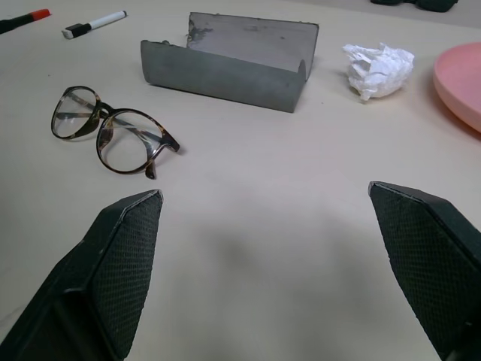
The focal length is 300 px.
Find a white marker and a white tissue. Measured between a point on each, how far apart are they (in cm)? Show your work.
White marker: at (76, 30), depth ≈ 39.2 cm
White tissue: at (378, 71), depth ≈ 24.8 cm
Offset across the image ≈ 35.2 cm
Depth offset = 39.2 - 24.8 = 14.4 cm
Distance = sqrt(offset across the image^2 + depth offset^2) = sqrt(35.2^2 + 14.4^2) = 38.0 cm
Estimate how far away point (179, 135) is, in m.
0.236
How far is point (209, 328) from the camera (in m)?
0.117
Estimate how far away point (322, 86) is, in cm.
29.3
